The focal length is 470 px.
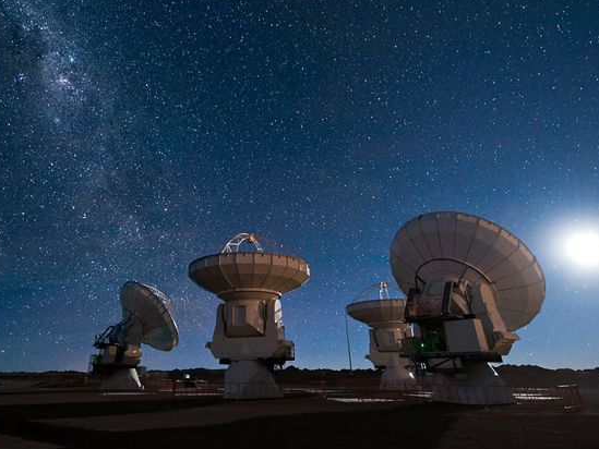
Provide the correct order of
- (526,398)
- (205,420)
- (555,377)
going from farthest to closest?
1. (555,377)
2. (526,398)
3. (205,420)

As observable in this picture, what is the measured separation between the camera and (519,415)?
16530mm

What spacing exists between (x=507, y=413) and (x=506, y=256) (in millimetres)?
8043

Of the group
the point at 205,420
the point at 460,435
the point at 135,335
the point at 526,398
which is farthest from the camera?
the point at 135,335

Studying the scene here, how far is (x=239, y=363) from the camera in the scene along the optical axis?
98.9ft

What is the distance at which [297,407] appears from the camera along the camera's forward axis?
2225 centimetres

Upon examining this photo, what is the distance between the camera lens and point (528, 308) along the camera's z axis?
23.4 meters

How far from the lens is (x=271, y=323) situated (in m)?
30.5

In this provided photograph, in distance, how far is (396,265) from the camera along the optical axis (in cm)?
2639

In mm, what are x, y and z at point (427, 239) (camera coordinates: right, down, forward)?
(6630, 794, 24239)

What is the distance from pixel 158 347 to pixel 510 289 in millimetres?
30315

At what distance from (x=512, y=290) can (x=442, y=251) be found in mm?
3925

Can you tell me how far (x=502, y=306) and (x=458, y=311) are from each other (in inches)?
124

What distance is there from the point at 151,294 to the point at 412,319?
25.3 metres

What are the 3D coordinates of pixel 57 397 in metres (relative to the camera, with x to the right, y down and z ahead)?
(-15.73, 11.28, 31.81)

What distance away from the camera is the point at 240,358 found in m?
30.2

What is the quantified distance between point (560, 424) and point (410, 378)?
3039 cm

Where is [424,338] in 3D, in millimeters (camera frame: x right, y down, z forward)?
(6375, 5802, 23864)

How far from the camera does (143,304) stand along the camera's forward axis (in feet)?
135

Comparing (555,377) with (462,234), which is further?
(555,377)

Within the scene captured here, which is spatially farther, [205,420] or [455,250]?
[455,250]

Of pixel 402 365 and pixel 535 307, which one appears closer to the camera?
pixel 535 307

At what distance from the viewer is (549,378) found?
72217mm
